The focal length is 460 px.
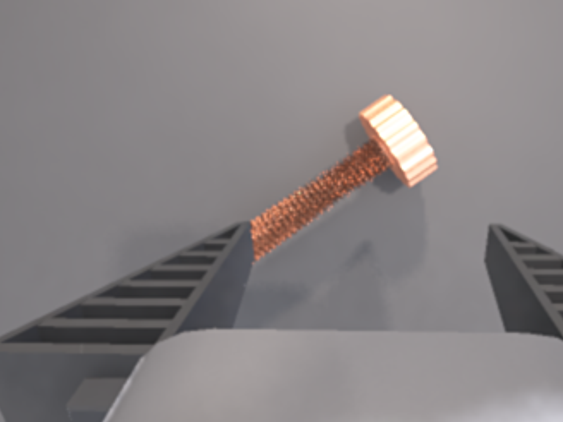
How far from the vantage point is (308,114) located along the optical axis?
212 millimetres

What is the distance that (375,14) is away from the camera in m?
0.205

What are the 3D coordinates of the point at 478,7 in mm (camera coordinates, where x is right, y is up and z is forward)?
(92, 95, 200)

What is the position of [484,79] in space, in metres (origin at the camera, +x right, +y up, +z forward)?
(0.096, 0.062, 0.203)

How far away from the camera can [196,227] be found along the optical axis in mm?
222

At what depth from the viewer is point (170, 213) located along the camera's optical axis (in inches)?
8.75

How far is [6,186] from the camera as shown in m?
0.227

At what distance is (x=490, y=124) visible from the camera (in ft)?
0.673

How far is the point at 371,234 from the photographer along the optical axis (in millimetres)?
215

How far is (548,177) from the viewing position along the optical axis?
0.205 m
